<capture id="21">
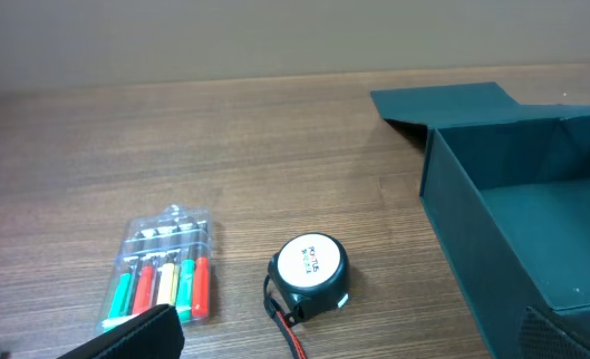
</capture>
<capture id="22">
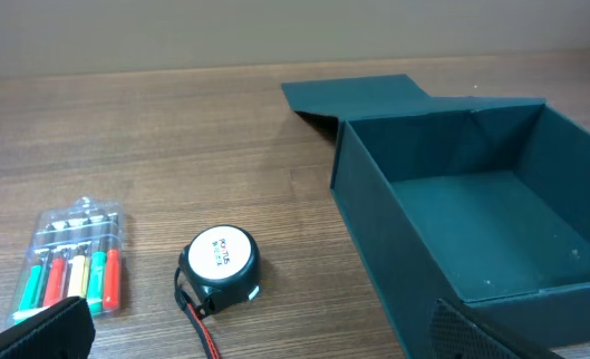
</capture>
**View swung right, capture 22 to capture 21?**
no

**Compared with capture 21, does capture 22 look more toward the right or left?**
right

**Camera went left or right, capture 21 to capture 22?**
right

